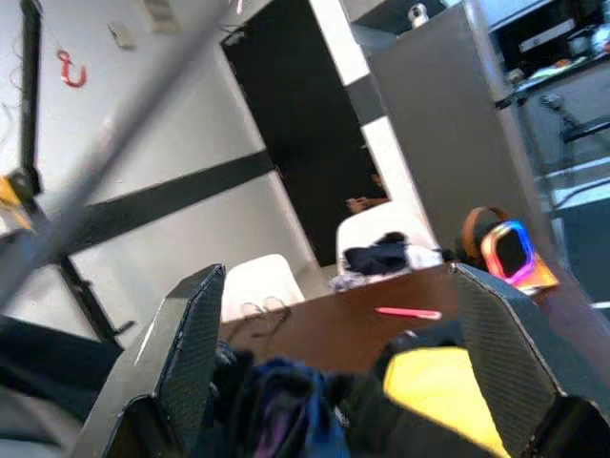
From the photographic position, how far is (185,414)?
0.08 meters

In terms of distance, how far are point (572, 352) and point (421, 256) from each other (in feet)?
3.55

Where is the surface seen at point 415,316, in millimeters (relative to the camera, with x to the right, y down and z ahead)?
(169, 141, 595)

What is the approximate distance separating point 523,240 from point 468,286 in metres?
0.58

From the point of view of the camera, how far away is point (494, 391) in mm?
89

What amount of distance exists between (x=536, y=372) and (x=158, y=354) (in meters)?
0.07

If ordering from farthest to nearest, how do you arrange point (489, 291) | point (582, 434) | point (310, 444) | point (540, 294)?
point (540, 294) > point (310, 444) > point (489, 291) > point (582, 434)

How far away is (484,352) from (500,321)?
0.01 metres

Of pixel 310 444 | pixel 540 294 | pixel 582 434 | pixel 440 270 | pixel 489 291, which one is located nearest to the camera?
pixel 582 434

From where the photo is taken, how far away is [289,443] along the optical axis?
0.26 meters

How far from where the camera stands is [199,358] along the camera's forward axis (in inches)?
3.31

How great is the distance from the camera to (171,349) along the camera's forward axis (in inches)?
3.02

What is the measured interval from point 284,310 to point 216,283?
80.0 cm

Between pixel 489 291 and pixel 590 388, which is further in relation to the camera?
pixel 489 291

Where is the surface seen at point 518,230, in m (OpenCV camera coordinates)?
(0.332, 0.008, 0.597)

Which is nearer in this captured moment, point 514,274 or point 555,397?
point 555,397

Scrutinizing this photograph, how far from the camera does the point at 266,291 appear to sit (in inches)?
42.76

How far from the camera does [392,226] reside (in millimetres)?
1325

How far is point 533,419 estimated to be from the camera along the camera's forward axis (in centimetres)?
7.3

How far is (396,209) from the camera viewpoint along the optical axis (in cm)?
135.0

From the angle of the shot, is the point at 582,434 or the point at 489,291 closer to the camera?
the point at 582,434

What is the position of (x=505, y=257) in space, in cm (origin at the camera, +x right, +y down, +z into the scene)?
(30.3, 4.9, 58.1)
